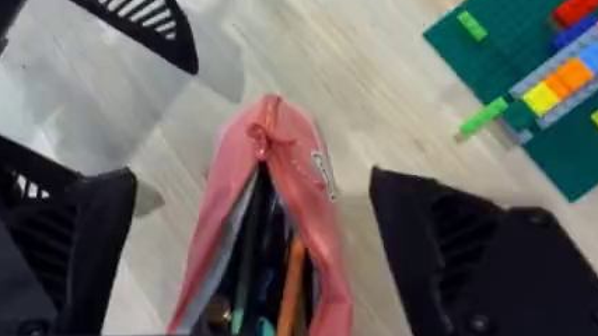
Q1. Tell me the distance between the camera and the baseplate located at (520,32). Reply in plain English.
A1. 39.1 centimetres, roughly.

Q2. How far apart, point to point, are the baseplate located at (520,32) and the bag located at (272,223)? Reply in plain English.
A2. Close to 23.1 centimetres.

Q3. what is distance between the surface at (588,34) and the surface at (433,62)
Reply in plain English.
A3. That's roughly 10.1 centimetres.

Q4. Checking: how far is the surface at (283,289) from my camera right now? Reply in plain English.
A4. Maybe 35.1 centimetres.

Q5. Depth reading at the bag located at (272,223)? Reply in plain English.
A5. Roughly 35.6 centimetres.

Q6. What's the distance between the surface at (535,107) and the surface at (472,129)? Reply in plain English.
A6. About 3.9 centimetres apart.

